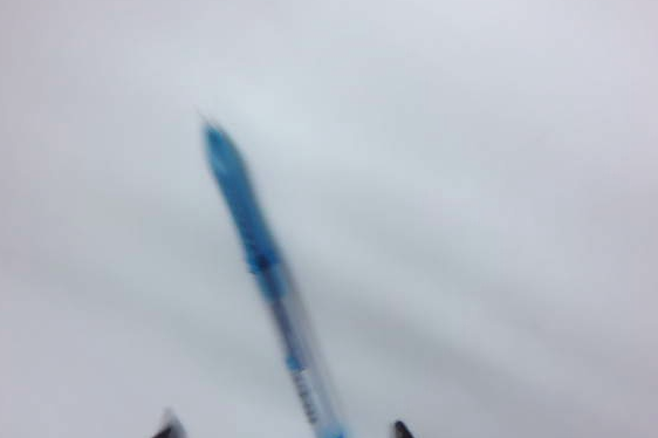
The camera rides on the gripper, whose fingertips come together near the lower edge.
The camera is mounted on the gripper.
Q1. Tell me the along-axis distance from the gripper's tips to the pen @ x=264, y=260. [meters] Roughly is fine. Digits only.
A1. 0.09

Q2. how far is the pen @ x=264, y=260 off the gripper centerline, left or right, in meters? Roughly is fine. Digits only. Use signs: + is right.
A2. -0.02

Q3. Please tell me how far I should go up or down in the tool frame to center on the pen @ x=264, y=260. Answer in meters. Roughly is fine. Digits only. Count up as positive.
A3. -0.03

